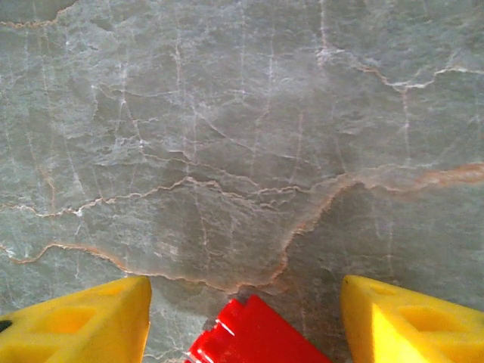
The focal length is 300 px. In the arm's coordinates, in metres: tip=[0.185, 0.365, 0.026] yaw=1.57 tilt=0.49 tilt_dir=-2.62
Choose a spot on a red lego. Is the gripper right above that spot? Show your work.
Red lego: at (253, 341)
Where the gripper would land: (253, 279)
Offset right in the image ≈ 0.004 m
Offset up in the image ≈ -0.013 m
Image right, in the arm's axes = (cos(yaw), sin(yaw)) = (cos(1.57), sin(1.57)) = (0.001, 1.000)
Image up, in the arm's axes = (-sin(yaw), cos(yaw)) = (-1.000, 0.001)
Move = offset right × image right + offset up × image up = 0.004 × (0.001, 1.000) + (-0.013) × (-1.000, 0.001) = (0.013, 0.004) m
New position = tip + move = (0.185, 0.365) + (0.013, 0.004) = (0.198, 0.369) m
Distance to move = √(0.013² + 0.004²) = 0.014 m
Lined up (within 0.02 m)? 0.014 < 0.02, so yes
